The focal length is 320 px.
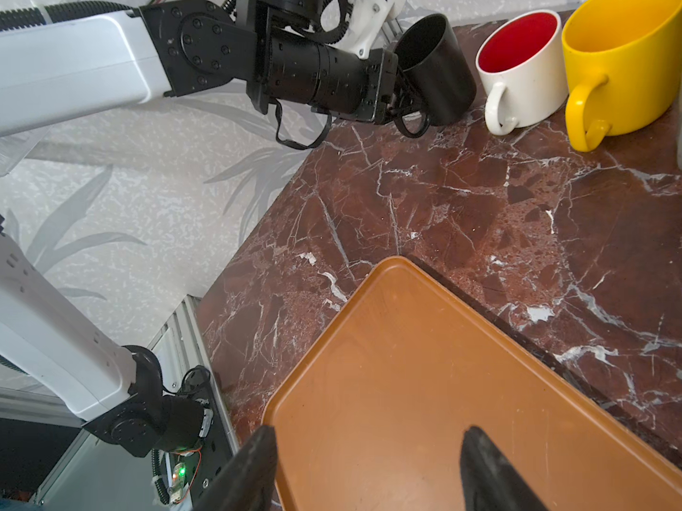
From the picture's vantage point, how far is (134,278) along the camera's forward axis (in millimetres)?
685

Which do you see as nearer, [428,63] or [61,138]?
[428,63]

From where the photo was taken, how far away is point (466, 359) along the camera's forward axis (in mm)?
296

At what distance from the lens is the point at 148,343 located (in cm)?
74.6

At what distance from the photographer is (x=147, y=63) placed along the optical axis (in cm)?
25.5

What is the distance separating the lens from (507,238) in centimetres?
32.8

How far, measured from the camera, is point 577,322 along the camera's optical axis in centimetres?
25.6

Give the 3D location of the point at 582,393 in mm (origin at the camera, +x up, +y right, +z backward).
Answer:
(-99, 184, -234)

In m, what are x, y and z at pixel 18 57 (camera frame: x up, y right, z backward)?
(0.123, -0.212, -0.229)

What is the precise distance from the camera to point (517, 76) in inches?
12.76

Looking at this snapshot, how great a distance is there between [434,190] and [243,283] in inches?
15.18

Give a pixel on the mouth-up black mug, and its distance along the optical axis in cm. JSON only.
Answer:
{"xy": [436, 70], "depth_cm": 38.1}

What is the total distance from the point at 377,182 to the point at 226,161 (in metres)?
0.35

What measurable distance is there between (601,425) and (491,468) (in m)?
0.22

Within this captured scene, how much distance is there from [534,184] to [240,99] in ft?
1.85

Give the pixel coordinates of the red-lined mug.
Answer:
(519, 64)

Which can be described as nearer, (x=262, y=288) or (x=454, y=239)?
(x=454, y=239)

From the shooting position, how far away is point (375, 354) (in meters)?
0.36

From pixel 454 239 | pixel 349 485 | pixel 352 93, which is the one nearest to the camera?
pixel 349 485
